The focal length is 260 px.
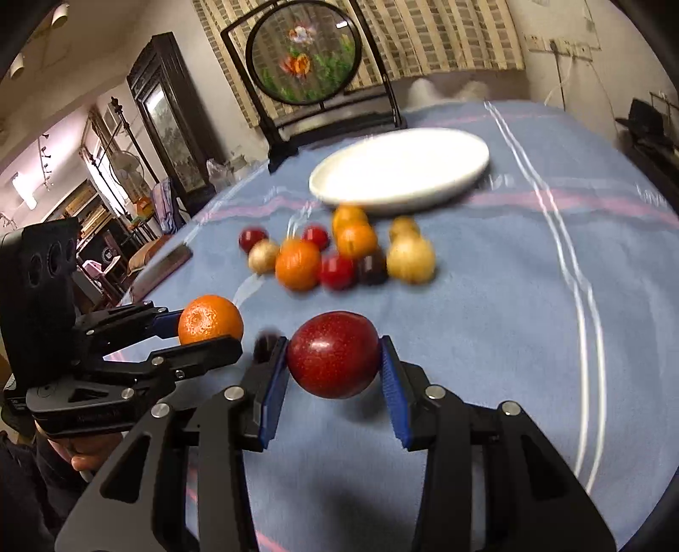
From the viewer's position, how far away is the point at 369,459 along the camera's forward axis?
11.7 centimetres

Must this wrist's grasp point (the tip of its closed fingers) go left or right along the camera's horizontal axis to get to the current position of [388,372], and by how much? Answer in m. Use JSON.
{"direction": "right", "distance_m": 0.020}

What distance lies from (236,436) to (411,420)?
0.165ft

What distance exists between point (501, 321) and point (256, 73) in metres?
0.74

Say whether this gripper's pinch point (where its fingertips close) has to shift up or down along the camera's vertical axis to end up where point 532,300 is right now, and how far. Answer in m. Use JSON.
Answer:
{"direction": "up", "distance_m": 0.020}

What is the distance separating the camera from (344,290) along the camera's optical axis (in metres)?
0.23

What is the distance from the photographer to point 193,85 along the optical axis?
1214 millimetres

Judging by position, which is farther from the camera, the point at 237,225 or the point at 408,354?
the point at 237,225

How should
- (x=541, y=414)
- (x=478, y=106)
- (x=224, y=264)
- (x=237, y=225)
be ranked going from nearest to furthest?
(x=541, y=414) → (x=224, y=264) → (x=237, y=225) → (x=478, y=106)

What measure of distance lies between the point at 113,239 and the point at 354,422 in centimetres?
429.3

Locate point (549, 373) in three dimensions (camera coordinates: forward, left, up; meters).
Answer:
(0.107, -0.124, -0.056)

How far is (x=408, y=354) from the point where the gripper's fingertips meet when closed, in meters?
0.06

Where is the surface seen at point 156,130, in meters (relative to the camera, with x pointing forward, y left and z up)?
(1.382, 1.356, 1.104)

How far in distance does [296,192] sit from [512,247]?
35.8 cm

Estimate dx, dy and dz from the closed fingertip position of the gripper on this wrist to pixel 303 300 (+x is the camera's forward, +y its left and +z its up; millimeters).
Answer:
(108, 31, 15)

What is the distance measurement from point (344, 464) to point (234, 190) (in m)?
0.63

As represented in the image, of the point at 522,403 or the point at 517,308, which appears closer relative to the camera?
the point at 522,403

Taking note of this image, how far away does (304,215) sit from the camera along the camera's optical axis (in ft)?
1.17

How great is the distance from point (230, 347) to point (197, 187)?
192.2 centimetres

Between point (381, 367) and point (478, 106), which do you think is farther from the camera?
point (478, 106)

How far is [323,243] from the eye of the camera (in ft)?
0.91

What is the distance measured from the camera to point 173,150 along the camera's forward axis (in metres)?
1.46

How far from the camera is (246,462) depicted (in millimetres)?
133

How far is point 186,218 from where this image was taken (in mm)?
2013

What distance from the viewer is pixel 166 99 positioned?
3.759ft

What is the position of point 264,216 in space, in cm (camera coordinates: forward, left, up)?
(41.1, 11.8, 10.0)

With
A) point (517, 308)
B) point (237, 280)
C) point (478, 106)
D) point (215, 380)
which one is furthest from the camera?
point (478, 106)
